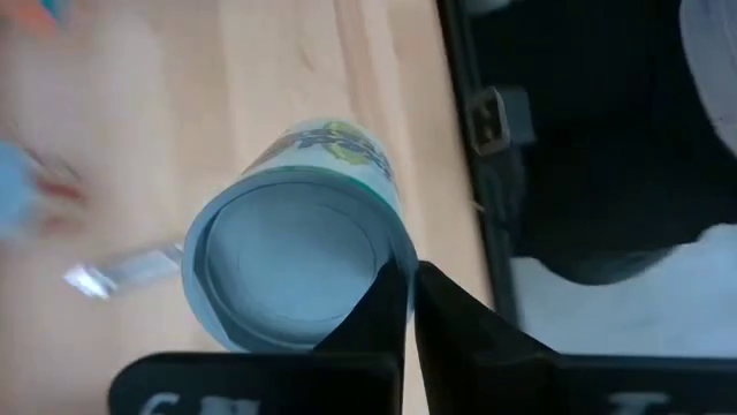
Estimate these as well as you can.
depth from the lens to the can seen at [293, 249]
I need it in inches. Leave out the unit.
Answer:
4.7
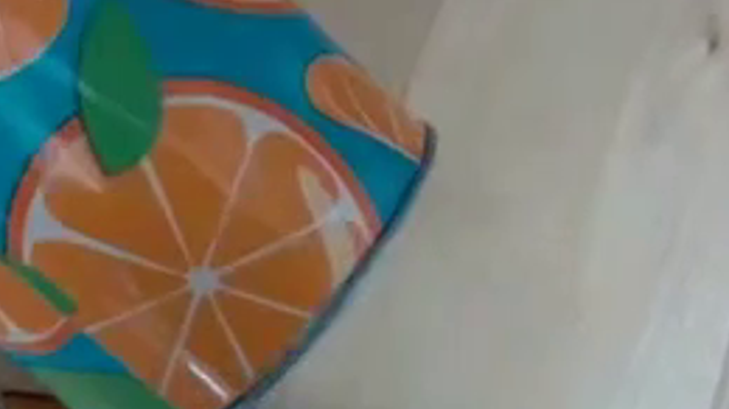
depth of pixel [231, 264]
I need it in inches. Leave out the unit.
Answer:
4.1
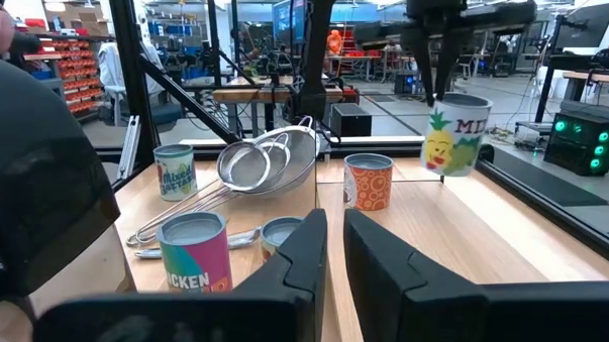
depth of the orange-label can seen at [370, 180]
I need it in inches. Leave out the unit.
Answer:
16.4
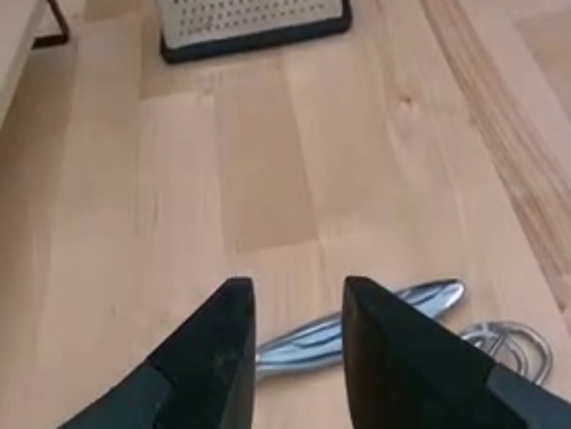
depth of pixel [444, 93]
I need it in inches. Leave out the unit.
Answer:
15.1
